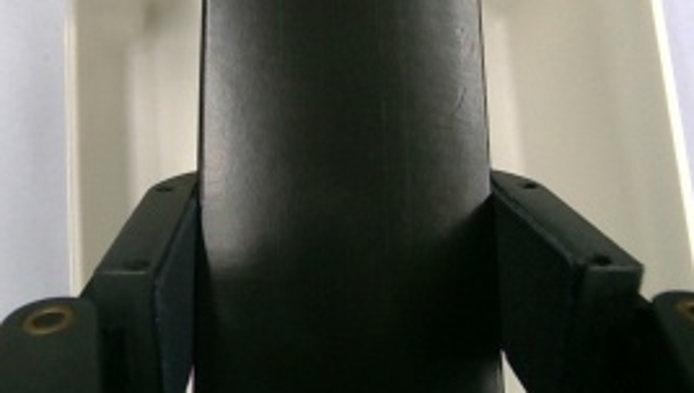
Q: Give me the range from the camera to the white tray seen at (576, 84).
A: 247mm
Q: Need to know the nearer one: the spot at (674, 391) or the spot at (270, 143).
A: The spot at (674, 391)
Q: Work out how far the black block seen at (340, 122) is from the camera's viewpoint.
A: 90mm
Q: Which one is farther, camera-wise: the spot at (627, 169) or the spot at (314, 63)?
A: The spot at (627, 169)
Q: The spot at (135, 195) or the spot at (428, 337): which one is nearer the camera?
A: The spot at (428, 337)
